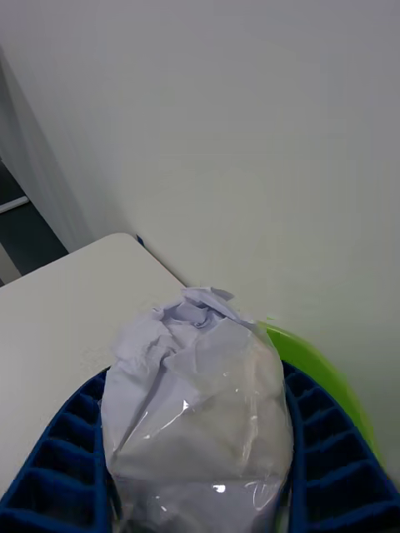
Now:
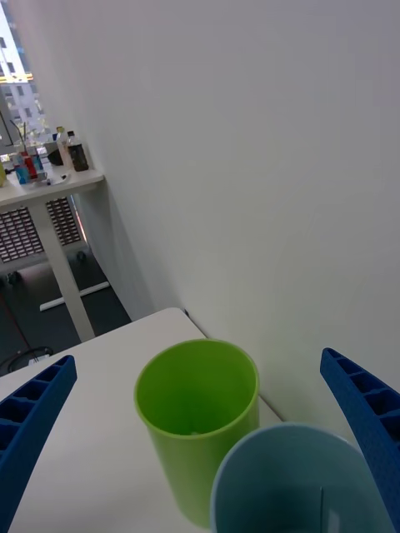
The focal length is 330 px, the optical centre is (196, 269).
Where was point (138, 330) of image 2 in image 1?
[71, 269]
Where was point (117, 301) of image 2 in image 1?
[41, 220]
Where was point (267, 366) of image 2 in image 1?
[289, 330]
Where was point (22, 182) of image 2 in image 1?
out of view
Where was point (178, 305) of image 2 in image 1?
[128, 230]
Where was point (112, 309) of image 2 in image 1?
[35, 230]
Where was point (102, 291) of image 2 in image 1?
[20, 209]
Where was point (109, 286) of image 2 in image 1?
[28, 201]
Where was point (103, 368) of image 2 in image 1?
[22, 335]
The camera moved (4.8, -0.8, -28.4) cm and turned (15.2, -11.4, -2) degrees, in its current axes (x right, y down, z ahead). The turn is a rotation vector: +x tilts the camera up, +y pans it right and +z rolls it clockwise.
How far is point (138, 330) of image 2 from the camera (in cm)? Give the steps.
In image 1: (71, 269)
Lens distortion: small
Corrected for the turn = (71, 269) rotated by (-15.2, 11.4, 2) degrees = (138, 353)
Disparity in y = 353 - 330 = 23 px
Pixels from centre = 353 - 269 = 84 px
Depth = (focal length * move down - pixels from centre * move ahead) / disparity = (330 * (-0.8) - 84 * (-28.4)) / 23 = (-264 - (-2385.6)) / 23 = 2121.6 / 23 = 92.2 cm
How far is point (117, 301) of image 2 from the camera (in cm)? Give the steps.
In image 1: (41, 220)
Lens distortion: small
Corrected for the turn = (41, 220) rotated by (-15.2, 11.4, 2) degrees = (116, 305)
Disparity in y = 305 - 301 = 4 px, too small to triangulate
Depth ~ 273.6 cm
